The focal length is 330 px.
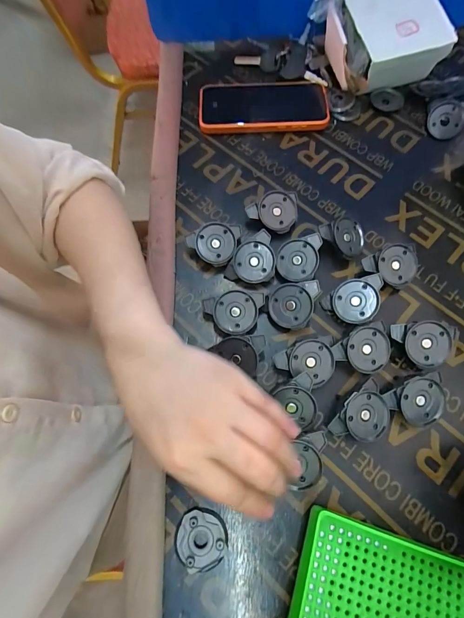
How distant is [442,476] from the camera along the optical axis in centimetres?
28.2

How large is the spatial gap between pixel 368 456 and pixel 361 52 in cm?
44.3

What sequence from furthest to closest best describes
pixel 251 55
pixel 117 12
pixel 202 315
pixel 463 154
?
pixel 117 12 > pixel 251 55 > pixel 463 154 > pixel 202 315

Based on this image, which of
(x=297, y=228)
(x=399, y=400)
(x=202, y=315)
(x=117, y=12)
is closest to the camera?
(x=399, y=400)

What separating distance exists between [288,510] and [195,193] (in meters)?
0.343

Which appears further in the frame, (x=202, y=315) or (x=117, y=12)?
(x=117, y=12)

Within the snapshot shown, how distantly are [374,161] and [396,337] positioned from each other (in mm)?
234

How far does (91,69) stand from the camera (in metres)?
1.004

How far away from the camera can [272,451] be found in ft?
0.639

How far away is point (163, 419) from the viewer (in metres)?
0.194

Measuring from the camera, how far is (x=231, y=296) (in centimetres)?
31.8

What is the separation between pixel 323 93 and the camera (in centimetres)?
44.3

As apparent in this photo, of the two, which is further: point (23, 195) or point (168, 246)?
point (168, 246)

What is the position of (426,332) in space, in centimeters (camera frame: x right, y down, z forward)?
(18.1, 2.2, 30.5)

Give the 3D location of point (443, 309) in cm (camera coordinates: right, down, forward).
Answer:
(21.9, 0.1, 33.8)

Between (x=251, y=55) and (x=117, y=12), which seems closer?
(x=251, y=55)

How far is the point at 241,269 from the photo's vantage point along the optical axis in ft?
1.113

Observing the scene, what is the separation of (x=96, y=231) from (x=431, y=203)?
372 mm

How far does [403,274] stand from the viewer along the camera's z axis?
33.3 cm

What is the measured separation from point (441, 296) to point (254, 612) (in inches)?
13.05

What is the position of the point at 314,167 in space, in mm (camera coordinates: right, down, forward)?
(103, -176, 406)

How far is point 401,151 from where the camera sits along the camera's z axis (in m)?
0.416

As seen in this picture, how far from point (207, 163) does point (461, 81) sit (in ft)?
1.222
